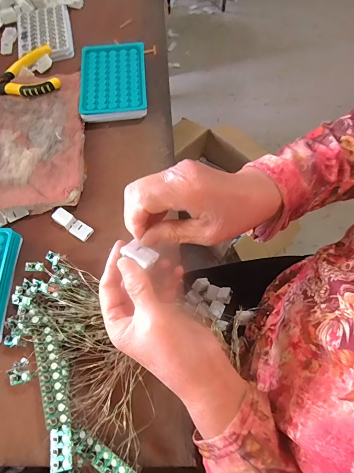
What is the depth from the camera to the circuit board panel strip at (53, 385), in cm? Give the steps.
Opposite edges: (46, 326), (61, 425)
Real size across the view ≈ 9.5 cm
Size in the image = √((61 - 46)² + (425 - 326)²) = 100 px
Focal length ≈ 300 px
Distance = focal length × real size / size in the image = 300 × 9.5 / 100 = 28.5 cm
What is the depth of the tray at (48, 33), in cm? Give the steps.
Opposite edges: (17, 33), (72, 33)
Real size across the view ≈ 9.3 cm
Size in the image = 72 - 17 = 55 px
Distance = focal length × real size / size in the image = 300 × 9.3 / 55 = 50.7 cm
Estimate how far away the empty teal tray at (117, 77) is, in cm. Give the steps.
Opposite edges: (114, 44), (113, 115)
Real size across the view ≈ 10.6 cm
Size in the image = √((114 - 113)² + (115 - 44)²) = 71 px
Distance = focal length × real size / size in the image = 300 × 10.6 / 71 = 44.8 cm
